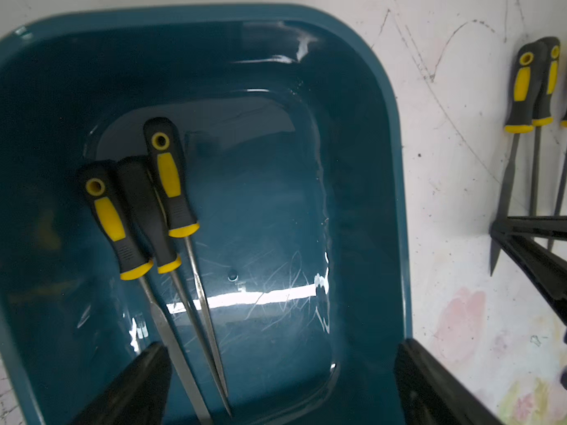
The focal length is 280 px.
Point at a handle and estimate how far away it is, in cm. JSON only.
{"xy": [94, 175], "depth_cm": 14.0}
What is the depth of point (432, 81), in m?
0.203
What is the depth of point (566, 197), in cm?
26.0
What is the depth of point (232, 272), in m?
0.180
